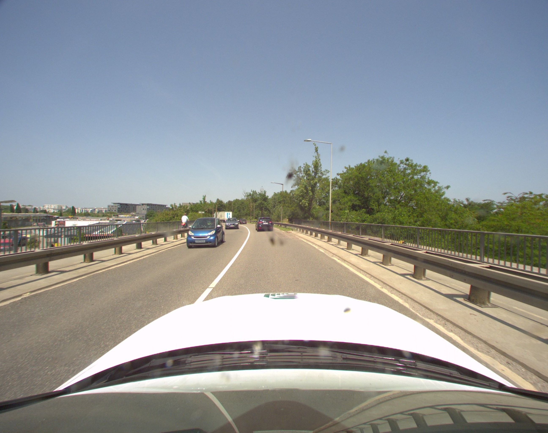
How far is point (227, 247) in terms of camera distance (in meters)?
10.4

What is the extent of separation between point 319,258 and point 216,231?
6.33 metres

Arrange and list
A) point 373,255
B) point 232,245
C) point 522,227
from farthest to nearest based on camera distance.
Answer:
point 522,227
point 232,245
point 373,255

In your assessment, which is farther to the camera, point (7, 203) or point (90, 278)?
point (7, 203)

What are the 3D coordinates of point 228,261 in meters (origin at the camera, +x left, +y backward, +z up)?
(1.67, -6.93, -1.54)

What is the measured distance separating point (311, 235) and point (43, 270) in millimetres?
13025

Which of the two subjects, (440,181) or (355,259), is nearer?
(355,259)

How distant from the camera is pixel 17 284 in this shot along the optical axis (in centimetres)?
449

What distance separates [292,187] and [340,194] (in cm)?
1513

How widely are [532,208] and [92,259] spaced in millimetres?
35051

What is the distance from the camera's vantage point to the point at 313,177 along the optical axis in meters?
27.1

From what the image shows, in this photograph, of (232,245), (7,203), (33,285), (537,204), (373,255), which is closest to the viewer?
(33,285)

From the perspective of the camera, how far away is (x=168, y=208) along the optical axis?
66325 millimetres

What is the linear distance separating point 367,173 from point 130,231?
2259cm

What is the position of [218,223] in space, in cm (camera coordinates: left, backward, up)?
(343, -1177, -49)

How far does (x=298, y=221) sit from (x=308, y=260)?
77.1 ft

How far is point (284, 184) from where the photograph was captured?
43906mm

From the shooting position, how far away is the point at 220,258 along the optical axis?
7.61m

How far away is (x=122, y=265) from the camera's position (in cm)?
658

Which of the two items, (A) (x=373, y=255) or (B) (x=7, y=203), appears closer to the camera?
(A) (x=373, y=255)

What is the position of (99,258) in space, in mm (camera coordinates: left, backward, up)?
(6230, -7182, -1507)

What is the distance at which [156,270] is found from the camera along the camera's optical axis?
5997mm

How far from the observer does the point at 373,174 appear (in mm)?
21923
